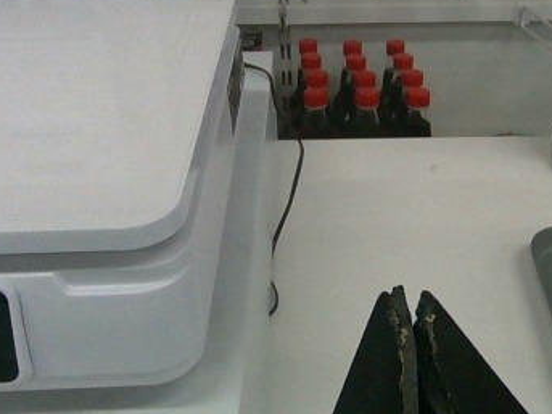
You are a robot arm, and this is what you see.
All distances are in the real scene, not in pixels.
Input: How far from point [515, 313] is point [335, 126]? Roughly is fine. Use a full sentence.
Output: Measured in 3D, the distance from point [335, 126] to point [515, 313] is 48 centimeters.
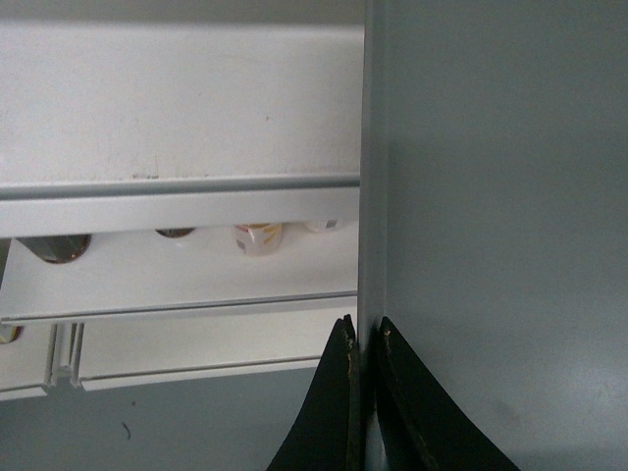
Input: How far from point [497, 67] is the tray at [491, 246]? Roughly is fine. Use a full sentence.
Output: Measured in 3D, the distance from the tray at [491, 246] to point [497, 67] is 6 centimeters.
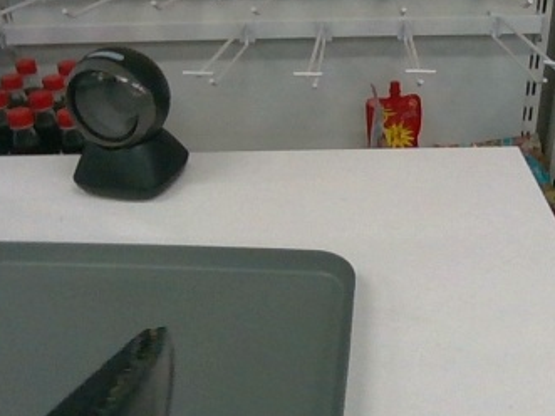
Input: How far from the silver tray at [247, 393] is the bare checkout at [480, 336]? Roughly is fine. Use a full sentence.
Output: Measured in 3D, the distance from the bare checkout at [480, 336] to the silver tray at [247, 393] is 17 centimeters.
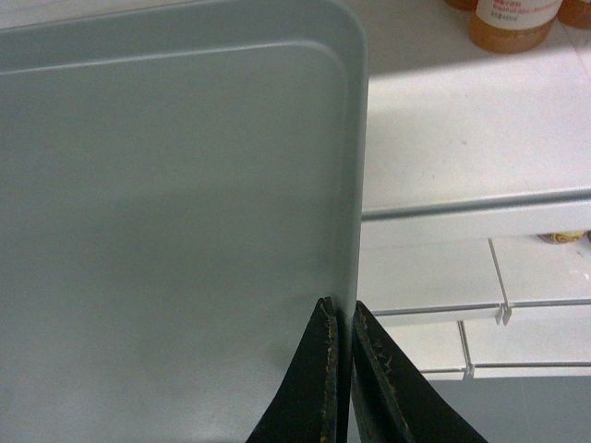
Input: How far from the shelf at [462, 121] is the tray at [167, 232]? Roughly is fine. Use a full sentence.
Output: Measured in 3D, the distance from the tray at [167, 232] to the shelf at [462, 121] is 24 centimeters.
